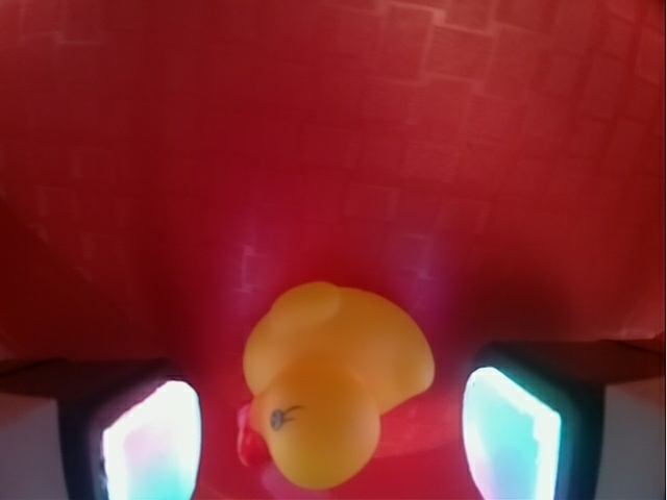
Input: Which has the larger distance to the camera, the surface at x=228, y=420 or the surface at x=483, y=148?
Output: The surface at x=228, y=420
